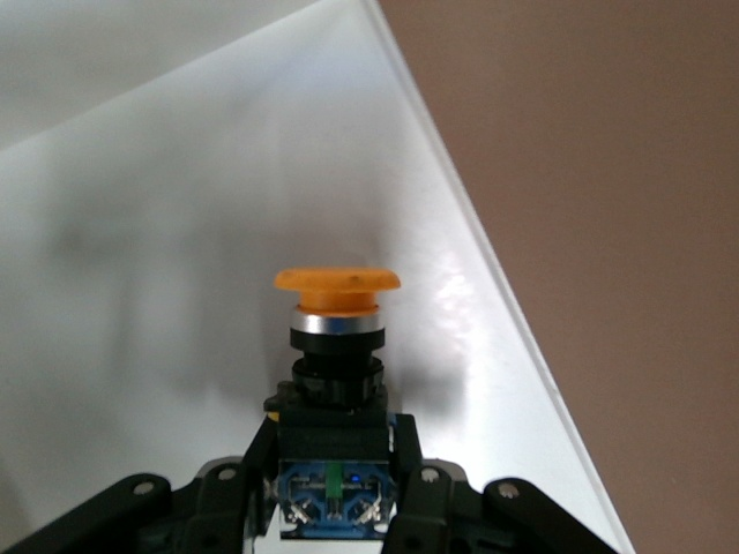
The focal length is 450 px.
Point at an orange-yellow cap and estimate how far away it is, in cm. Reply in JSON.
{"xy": [331, 291], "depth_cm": 13.3}
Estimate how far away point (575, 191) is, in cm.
36.8
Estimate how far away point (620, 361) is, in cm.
36.7
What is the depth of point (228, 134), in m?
0.169
